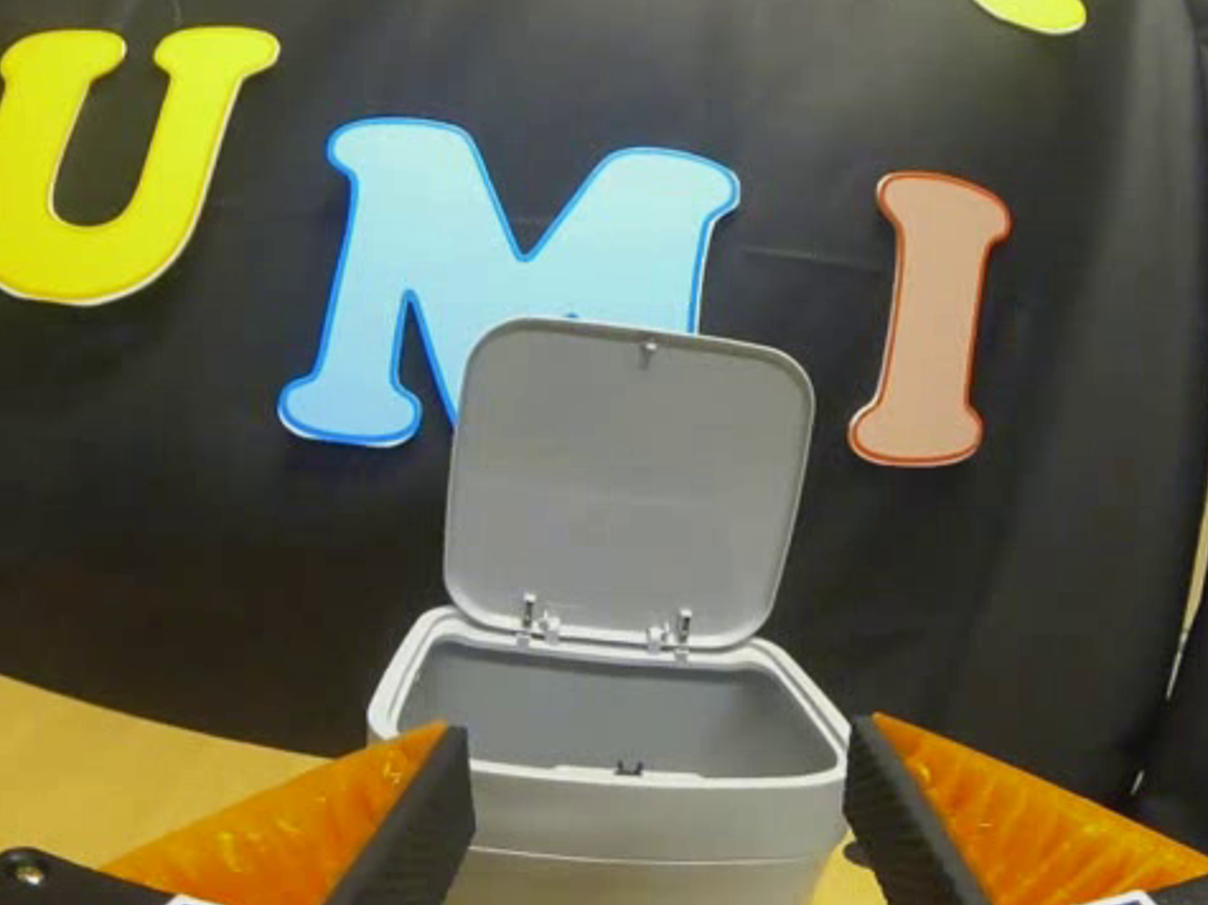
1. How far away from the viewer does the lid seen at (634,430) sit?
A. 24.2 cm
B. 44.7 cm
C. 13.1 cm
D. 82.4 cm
B.
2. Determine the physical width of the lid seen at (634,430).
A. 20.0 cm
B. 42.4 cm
A.
